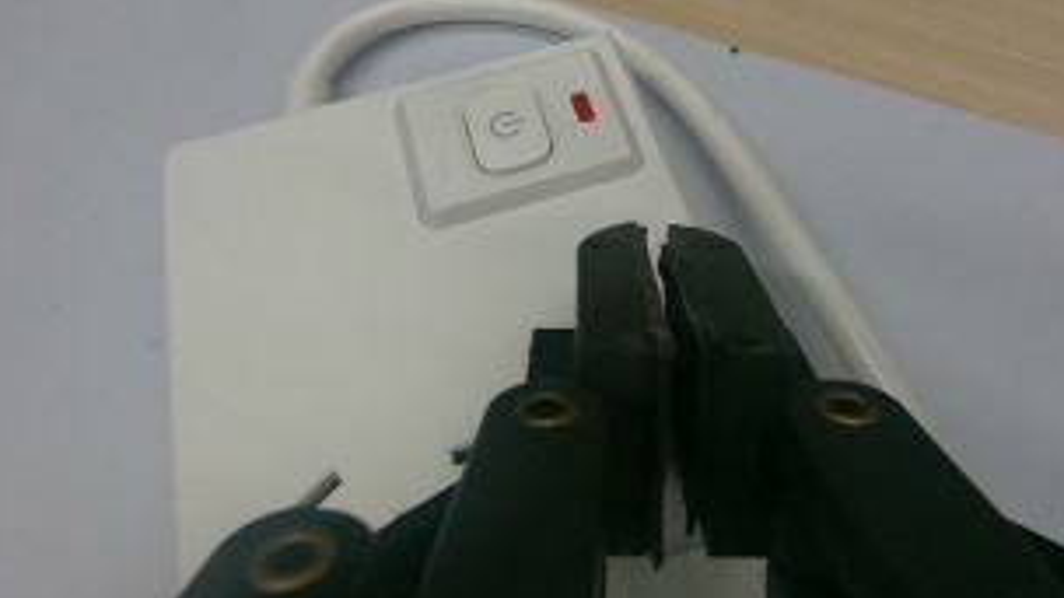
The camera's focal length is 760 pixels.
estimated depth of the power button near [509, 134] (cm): 13.0
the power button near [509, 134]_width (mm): 12
